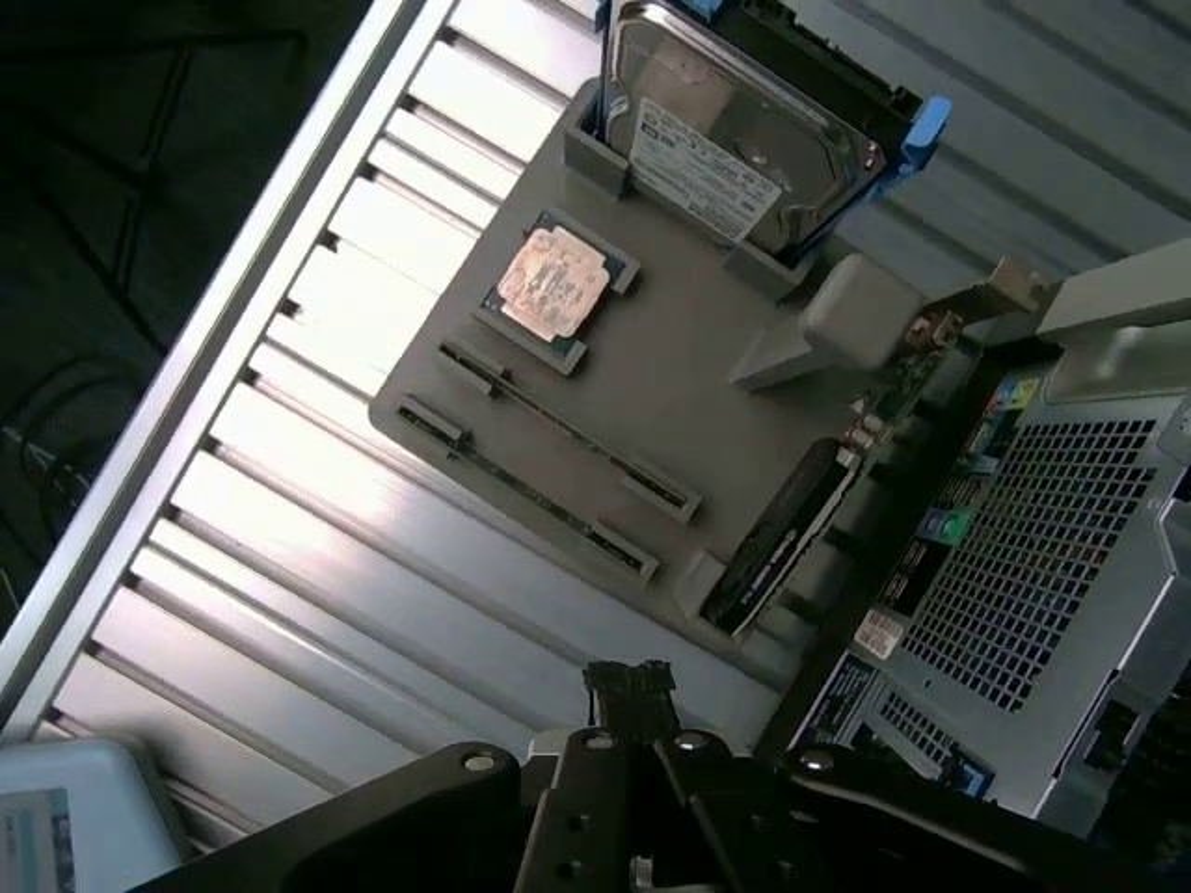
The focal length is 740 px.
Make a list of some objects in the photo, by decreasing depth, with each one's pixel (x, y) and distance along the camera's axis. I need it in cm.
1. gray plastic tray: [650, 382], 36.2 cm
2. computer processor chip: [553, 283], 34.7 cm
3. light blue plastic device: [123, 828], 33.6 cm
4. silver desktop computer case: [1048, 639], 23.6 cm

